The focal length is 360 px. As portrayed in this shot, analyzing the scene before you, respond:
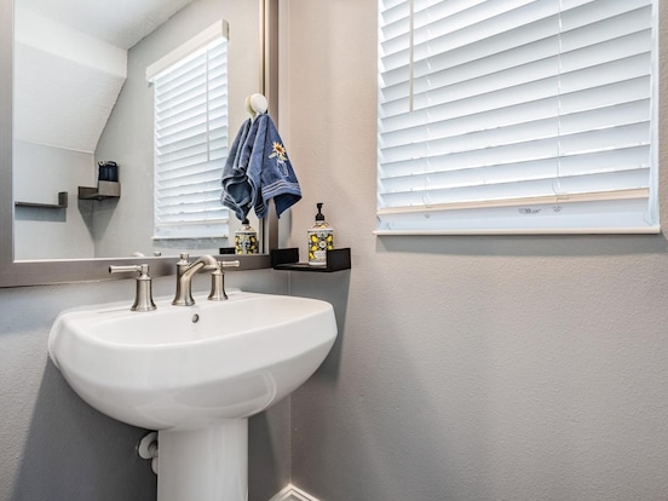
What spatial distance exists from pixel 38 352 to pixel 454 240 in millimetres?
976

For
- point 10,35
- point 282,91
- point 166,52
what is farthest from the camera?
point 282,91

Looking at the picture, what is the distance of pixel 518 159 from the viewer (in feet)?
2.89

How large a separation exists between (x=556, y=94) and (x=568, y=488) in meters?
0.87

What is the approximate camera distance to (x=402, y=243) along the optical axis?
103 cm

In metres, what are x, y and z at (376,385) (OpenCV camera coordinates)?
(0.13, 0.40, 1.09)

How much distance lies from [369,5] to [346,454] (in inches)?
54.1

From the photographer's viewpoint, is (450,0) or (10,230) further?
(450,0)

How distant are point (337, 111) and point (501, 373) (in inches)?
34.7

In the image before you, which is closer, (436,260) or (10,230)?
(10,230)

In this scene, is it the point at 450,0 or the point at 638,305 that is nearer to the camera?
the point at 638,305

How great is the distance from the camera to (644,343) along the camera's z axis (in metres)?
0.73

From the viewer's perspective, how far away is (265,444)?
3.99 feet

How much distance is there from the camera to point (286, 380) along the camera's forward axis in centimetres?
71

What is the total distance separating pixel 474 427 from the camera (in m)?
0.92

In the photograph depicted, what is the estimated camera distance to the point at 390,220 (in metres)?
1.07

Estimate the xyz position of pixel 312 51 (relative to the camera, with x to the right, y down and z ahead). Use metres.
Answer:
(-0.07, -0.67, 1.23)

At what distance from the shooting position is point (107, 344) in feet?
1.81

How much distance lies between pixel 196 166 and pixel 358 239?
55cm

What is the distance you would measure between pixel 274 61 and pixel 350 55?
29 cm

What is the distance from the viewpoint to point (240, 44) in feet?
3.95

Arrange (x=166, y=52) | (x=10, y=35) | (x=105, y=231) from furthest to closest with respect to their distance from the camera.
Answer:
(x=166, y=52) > (x=105, y=231) > (x=10, y=35)

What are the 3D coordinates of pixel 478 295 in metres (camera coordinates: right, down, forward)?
(0.36, 0.11, 0.91)
